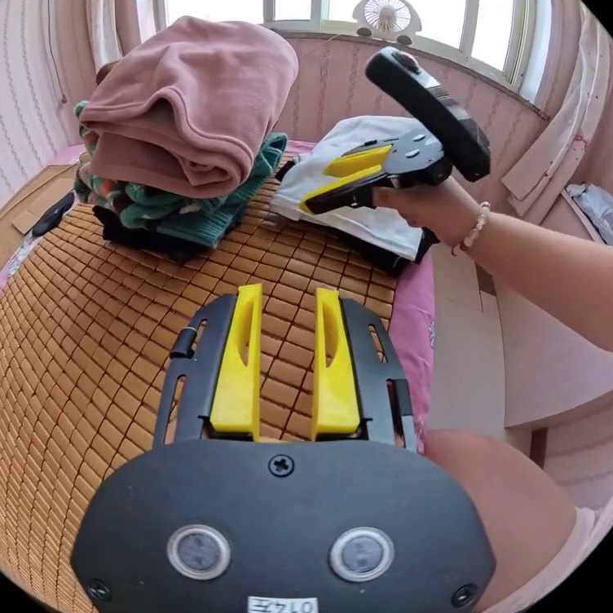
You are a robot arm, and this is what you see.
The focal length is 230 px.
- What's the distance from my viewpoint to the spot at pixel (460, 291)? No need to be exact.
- roughly 110 centimeters
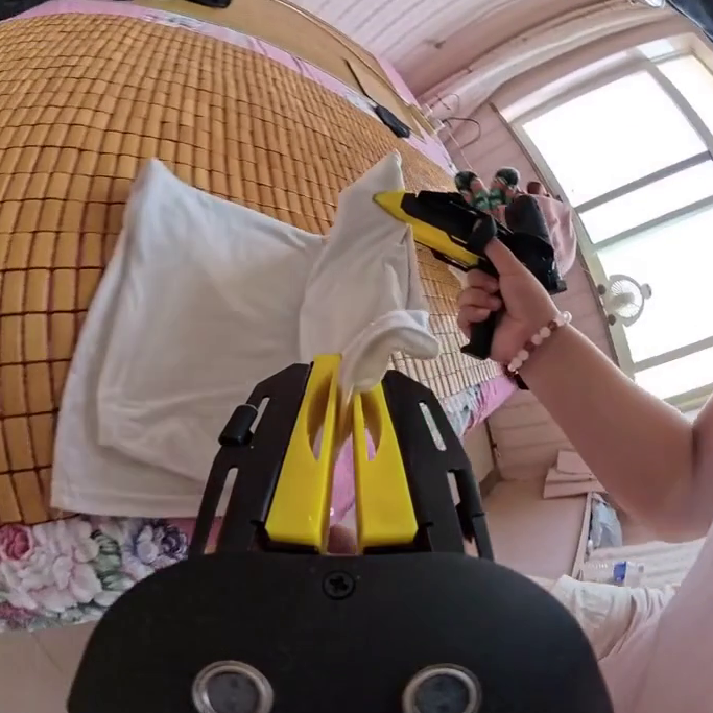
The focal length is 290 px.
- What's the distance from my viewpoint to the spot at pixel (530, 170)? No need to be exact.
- roughly 149 centimeters
